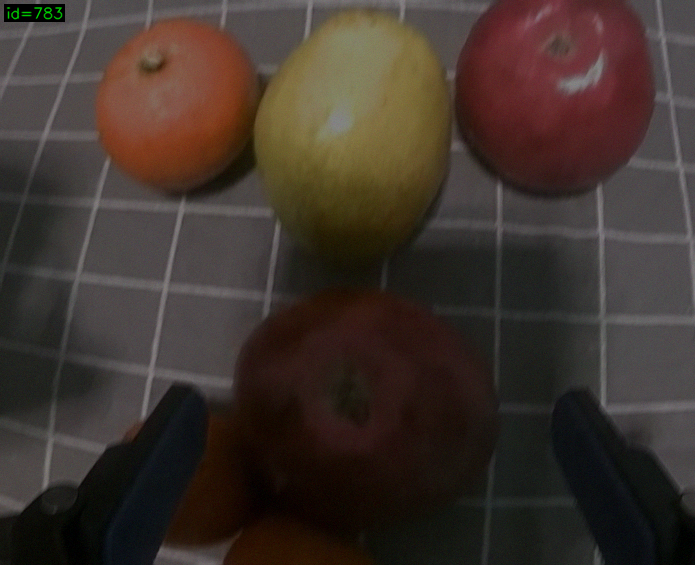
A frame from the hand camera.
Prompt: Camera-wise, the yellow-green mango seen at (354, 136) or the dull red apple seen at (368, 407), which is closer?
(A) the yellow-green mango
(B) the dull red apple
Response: (B) the dull red apple

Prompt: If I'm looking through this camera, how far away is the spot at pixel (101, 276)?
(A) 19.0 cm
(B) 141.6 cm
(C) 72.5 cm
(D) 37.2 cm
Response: (A) 19.0 cm

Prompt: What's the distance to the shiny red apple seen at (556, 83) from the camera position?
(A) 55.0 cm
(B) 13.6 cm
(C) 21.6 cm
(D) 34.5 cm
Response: (B) 13.6 cm

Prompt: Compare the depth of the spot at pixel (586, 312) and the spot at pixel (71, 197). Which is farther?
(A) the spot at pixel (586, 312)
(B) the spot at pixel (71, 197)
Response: (B) the spot at pixel (71, 197)

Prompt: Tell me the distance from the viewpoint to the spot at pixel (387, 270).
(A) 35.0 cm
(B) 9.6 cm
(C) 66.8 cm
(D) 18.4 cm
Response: (D) 18.4 cm

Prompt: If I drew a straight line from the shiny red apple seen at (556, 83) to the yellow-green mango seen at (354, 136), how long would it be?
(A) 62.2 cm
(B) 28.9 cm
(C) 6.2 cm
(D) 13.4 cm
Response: (C) 6.2 cm

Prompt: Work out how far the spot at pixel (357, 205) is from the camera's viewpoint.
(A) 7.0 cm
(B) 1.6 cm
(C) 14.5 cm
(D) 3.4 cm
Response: (C) 14.5 cm

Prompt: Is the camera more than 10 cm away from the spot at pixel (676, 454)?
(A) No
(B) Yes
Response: (B) Yes

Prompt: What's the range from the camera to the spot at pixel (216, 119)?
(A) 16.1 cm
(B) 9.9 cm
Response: (A) 16.1 cm

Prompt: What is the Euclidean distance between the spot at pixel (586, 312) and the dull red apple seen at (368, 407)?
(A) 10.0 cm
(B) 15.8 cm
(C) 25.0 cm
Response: (A) 10.0 cm

